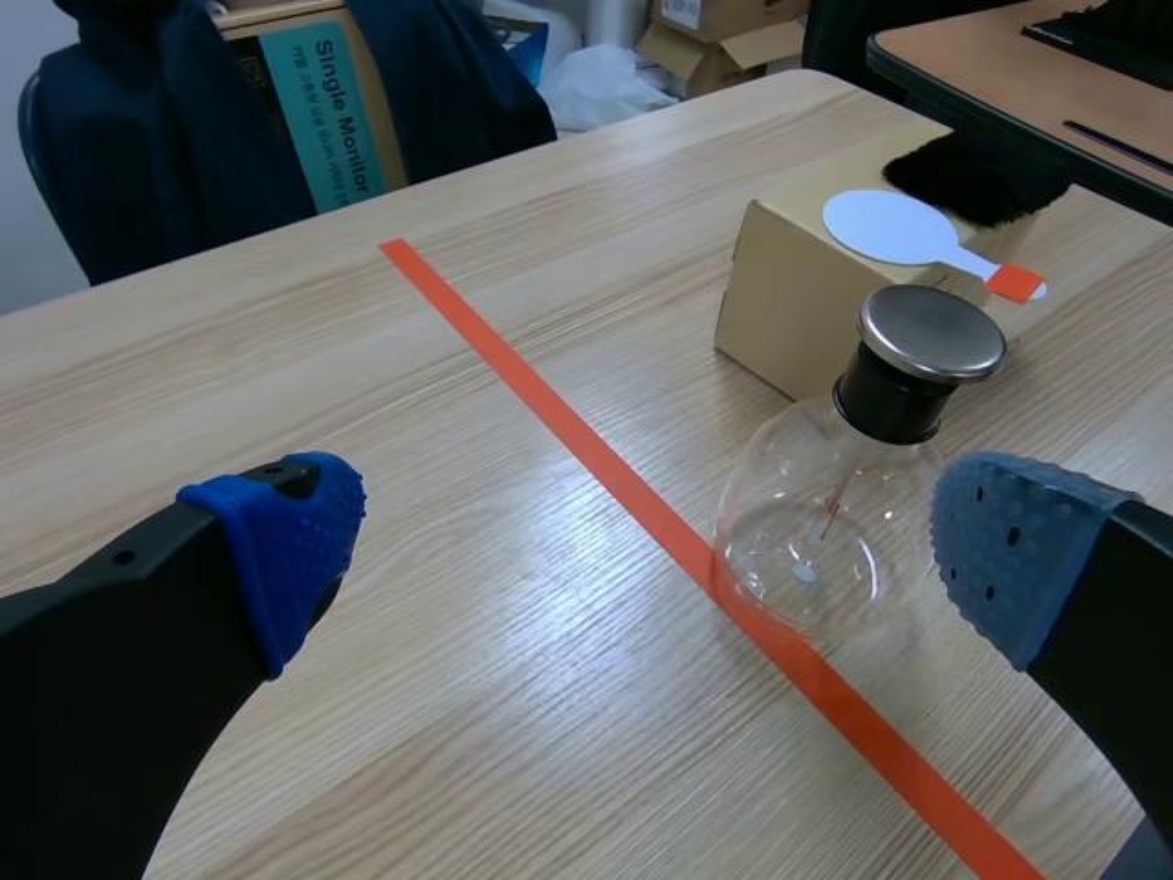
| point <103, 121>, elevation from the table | 0.043 m. |
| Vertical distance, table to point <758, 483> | 0.062 m. |
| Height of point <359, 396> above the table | 0.000 m. |
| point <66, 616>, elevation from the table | 0.244 m. |
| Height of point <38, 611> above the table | 0.247 m. |
